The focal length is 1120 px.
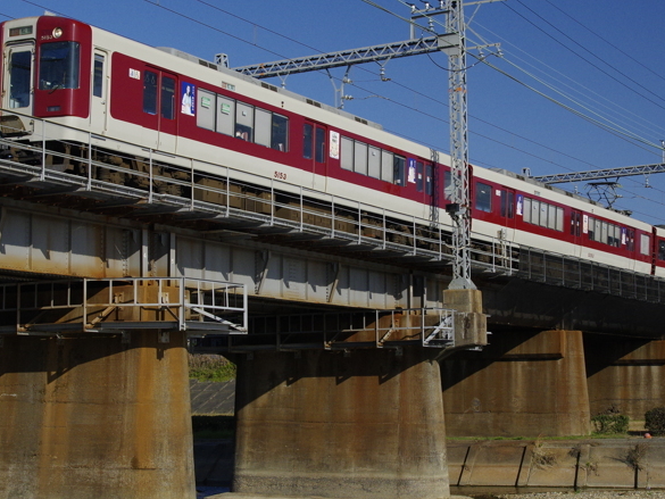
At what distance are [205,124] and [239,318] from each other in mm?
10780

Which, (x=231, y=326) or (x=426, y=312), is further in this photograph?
(x=426, y=312)

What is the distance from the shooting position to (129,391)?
85.9ft

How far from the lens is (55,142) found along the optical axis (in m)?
25.9

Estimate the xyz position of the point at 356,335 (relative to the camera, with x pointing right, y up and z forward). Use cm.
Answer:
(84, -304, 3920)

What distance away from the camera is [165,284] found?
27636mm

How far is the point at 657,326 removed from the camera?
198ft

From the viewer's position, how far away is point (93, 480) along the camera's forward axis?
1027 inches

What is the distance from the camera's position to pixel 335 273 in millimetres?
35881

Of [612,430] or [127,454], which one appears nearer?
[127,454]

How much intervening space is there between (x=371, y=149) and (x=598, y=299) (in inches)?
752

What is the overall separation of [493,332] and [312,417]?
46.6ft

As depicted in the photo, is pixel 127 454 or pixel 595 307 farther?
pixel 595 307

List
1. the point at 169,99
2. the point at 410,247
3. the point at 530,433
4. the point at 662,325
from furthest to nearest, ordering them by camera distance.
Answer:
the point at 662,325 → the point at 530,433 → the point at 410,247 → the point at 169,99

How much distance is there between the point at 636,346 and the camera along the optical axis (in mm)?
62351

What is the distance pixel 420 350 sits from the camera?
3955cm

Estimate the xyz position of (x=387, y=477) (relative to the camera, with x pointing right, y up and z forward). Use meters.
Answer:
(1.91, -8.02, 39.19)

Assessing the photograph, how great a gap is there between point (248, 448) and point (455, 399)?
15.2 metres

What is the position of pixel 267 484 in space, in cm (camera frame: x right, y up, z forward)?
(-236, -855, 4049)

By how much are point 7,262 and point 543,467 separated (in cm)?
2771

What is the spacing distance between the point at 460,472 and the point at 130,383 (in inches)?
930

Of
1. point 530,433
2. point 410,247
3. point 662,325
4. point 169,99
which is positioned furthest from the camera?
point 662,325

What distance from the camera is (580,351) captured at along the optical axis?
170ft
